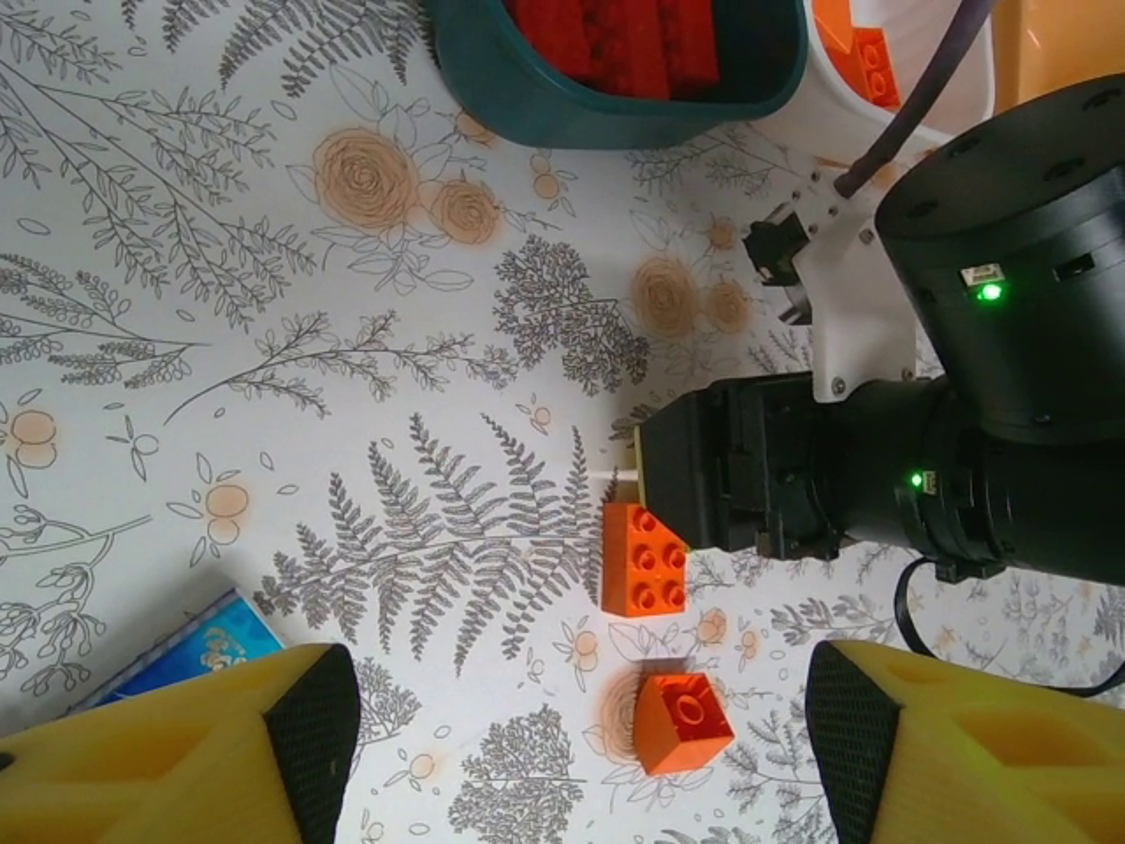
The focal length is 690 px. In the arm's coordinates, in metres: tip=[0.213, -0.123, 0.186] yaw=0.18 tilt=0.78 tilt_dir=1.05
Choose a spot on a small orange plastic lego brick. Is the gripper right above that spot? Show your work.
Small orange plastic lego brick: at (681, 728)
Going straight down, the gripper lands at: (313, 572)
Error right in the picture ≈ 0.145 m
Error up in the picture ≈ -0.071 m
Picture right, in the arm's axes = (cos(yaw), sin(yaw)) = (cos(0.18), sin(0.18)) = (0.984, 0.179)
Picture up, in the arm's axes = (-sin(yaw), cos(yaw)) = (-0.179, 0.984)
Move = error right × picture right + error up × picture up = 0.145 × (0.984, 0.179) + (-0.071) × (-0.179, 0.984) = (0.155, -0.044) m
Target = tip + move = (0.213, -0.123) + (0.155, -0.044) = (0.368, -0.167) m
Length of the move = √(0.155² + (-0.044)²) = 0.161 m
Lined up (within 0.02 m)? 0.161 ≥ 0.02, so no
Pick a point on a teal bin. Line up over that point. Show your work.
Teal bin: at (498, 78)
Going straight down, the gripper lands at: (313, 572)
Error right in the picture ≈ 0.049 m
Error up in the picture ≈ 0.177 m
Picture right, in the arm's axes = (cos(yaw), sin(yaw)) = (cos(0.18), sin(0.18)) = (0.984, 0.179)
Picture up, in the arm's axes = (-sin(yaw), cos(yaw)) = (-0.179, 0.984)
Move = error right × picture right + error up × picture up = 0.049 × (0.984, 0.179) + 0.177 × (-0.179, 0.984) = (0.017, 0.183) m
Target = tip + move = (0.213, -0.123) + (0.017, 0.183) = (0.230, 0.060) m
Length of the move = √(0.017² + 0.183²) = 0.184 m
Lined up to begin with (within 0.02 m)? 0.184 ≥ 0.02, so no
